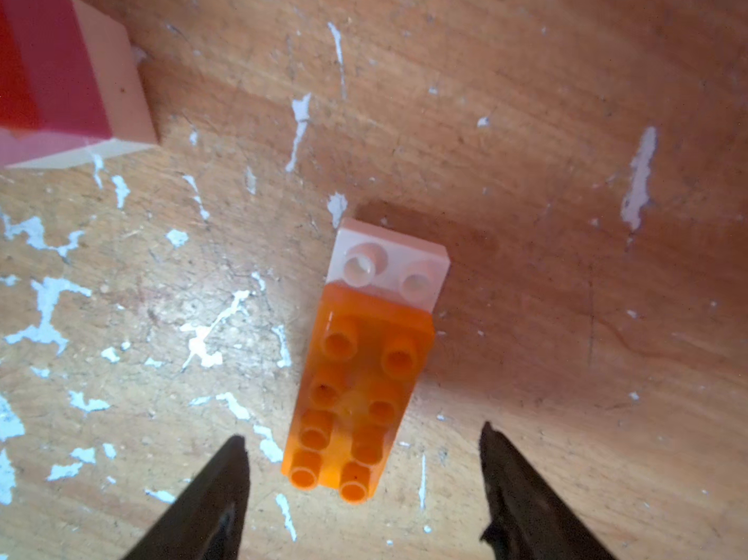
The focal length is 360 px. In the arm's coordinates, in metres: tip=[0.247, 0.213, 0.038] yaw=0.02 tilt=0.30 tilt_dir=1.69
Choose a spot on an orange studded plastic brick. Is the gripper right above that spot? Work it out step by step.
Orange studded plastic brick: at (371, 341)
Going straight down, the gripper lands at: (368, 443)
Offset right in the picture ≈ 0.001 m
Offset up in the picture ≈ 0.029 m
Picture right, in the arm's axes = (cos(yaw), sin(yaw)) = (cos(0.02), sin(0.02)) = (1.000, 0.020)
Picture up, in the arm's axes = (-sin(yaw), cos(yaw)) = (-0.020, 1.000)
Move = offset right * picture right + offset up * picture up = 0.001 * (1.000, 0.020) + 0.029 * (-0.020, 1.000) = (0.000, 0.029) m
New position = tip + move = (0.247, 0.213) + (0.000, 0.029) = (0.247, 0.242) m
Distance to move = sqrt(0.000^2 + 0.029^2) = 0.029 m
Lined up (within 0.02 m)? 0.029 >= 0.02, so no
